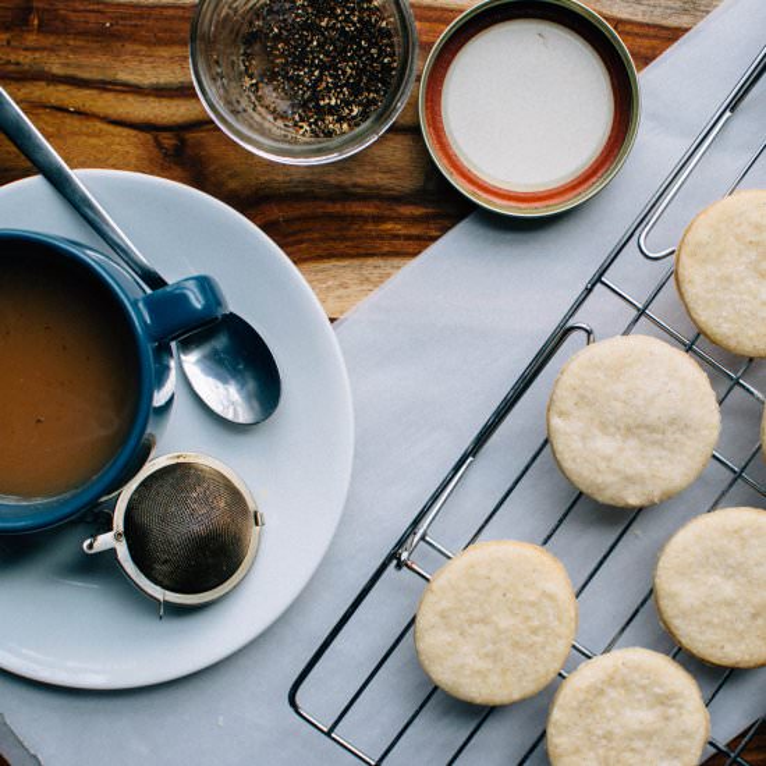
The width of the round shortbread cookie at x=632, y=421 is 56 millimetres.
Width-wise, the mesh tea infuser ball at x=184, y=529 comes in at 49 millimetres.
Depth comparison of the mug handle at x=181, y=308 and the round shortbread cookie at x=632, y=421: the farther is the round shortbread cookie.
